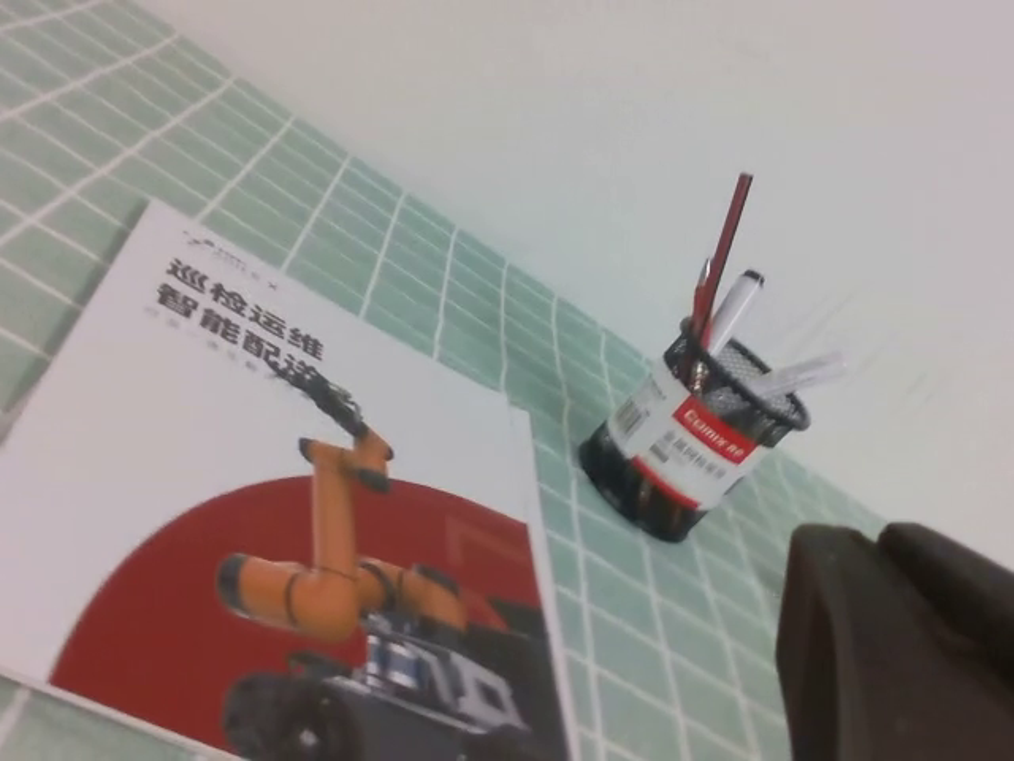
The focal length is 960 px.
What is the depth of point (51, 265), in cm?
40.7
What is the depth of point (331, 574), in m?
0.359
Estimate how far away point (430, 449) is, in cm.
48.2
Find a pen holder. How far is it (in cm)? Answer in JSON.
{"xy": [677, 444], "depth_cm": 55.4}
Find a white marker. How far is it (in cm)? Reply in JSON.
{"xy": [748, 284], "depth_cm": 58.1}
